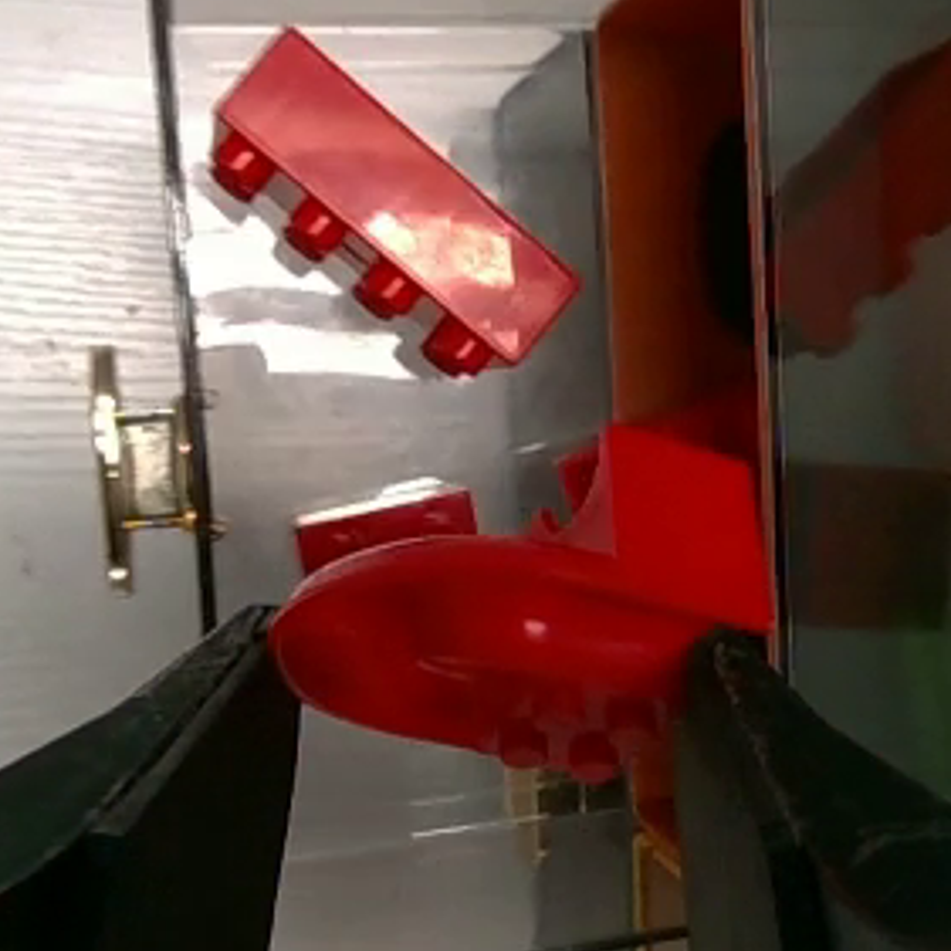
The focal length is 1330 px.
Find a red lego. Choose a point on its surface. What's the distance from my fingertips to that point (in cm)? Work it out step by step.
Where the fingertips would meet: at (485, 643), depth ≈ 14.9 cm
Red lego: at (390, 208), depth ≈ 21.6 cm
Forward = object depth - fingertip depth = 21.6 - 14.9 = 6.7 cm
Right of the fingertips ≈ -1.8 cm
Down from the fingertips ≈ -6.3 cm
Distance = √(forward² + right² + down²) = √(6.7² + (-1.8)² + (-6.3)²) = 9.4 cm
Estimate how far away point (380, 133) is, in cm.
21.5
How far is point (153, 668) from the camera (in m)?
0.328
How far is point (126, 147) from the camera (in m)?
0.319
